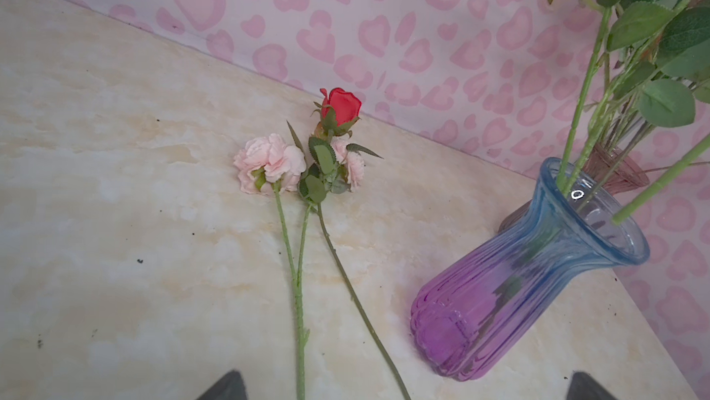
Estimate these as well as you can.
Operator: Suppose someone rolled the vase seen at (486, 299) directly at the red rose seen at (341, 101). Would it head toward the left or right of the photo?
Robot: left
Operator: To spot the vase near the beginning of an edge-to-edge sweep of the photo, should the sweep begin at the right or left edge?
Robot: right
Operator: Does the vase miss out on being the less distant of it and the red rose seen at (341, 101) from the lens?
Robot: no
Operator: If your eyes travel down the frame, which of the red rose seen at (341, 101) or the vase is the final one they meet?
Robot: the vase
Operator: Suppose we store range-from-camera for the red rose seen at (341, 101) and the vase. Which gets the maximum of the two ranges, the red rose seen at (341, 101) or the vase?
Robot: the red rose
